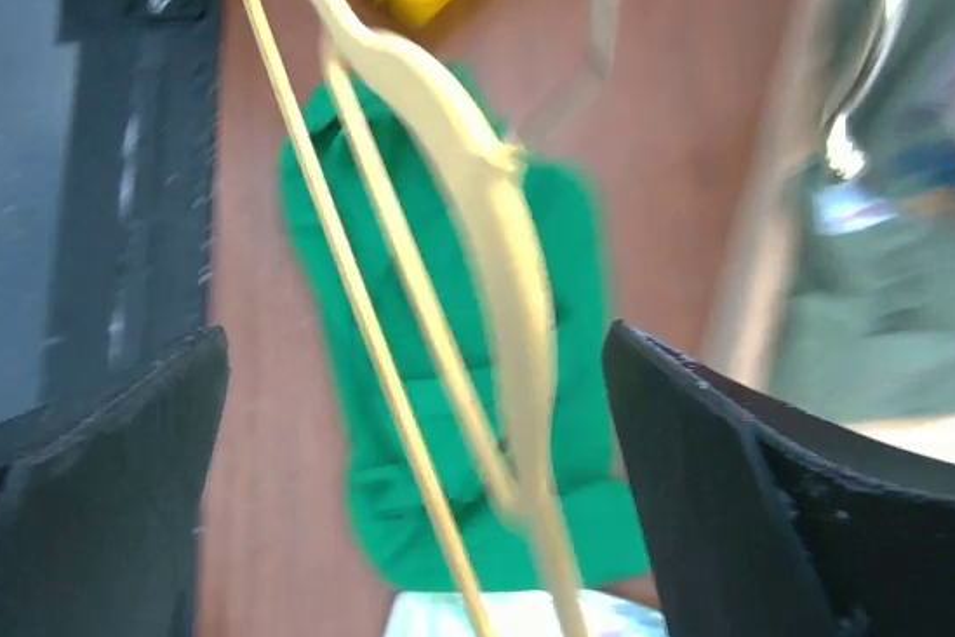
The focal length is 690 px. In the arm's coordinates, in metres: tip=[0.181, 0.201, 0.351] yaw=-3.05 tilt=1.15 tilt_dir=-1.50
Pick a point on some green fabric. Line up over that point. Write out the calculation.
Green fabric: pixel (397, 542)
Where the gripper would land: (401, 413)
Gap right in the image ≈ -0.002 m
Gap up in the image ≈ -0.078 m
Image right, in the arm's axes = (cos(yaw), sin(yaw)) = (cos(-3.05), sin(-3.05)) = (-0.996, -0.091)
Image up, in the arm's axes = (-sin(yaw), cos(yaw)) = (0.091, -0.996)
Move = gap right × image right + gap up × image up = -0.002 × (-0.996, -0.091) + (-0.078) × (0.091, -0.996) = (-0.005, 0.078) m
Goal = tip + move = (0.181, 0.201) + (-0.005, 0.078) = (0.176, 0.279) m
Distance to move = √((-0.005)² + 0.078²) = 0.078 m
Already lined up (within 0.02 m)? 0.078 ≥ 0.02, so no
